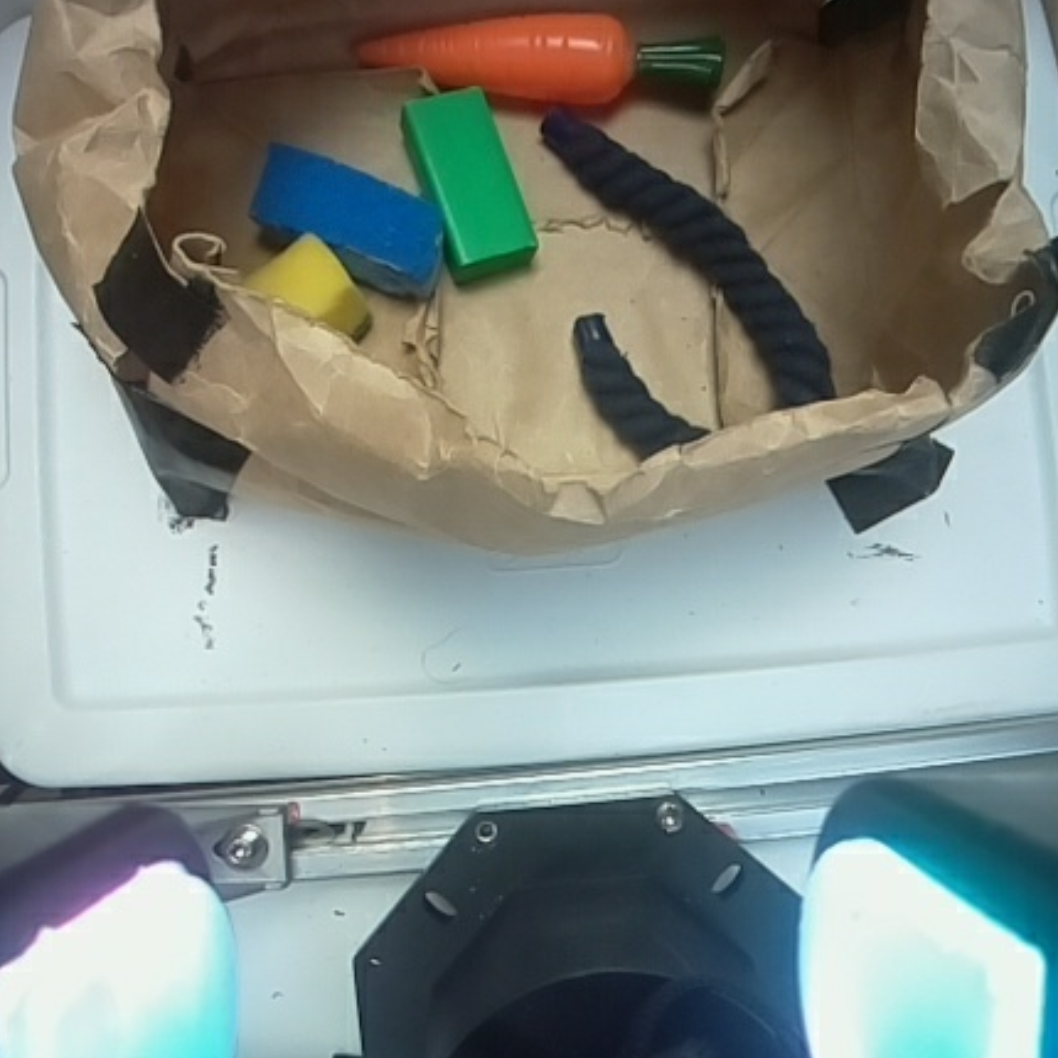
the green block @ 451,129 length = 0.06m
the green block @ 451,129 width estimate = 0.03m
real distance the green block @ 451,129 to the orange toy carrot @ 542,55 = 0.04m
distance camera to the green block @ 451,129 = 0.27m
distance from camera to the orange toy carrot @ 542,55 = 0.27m
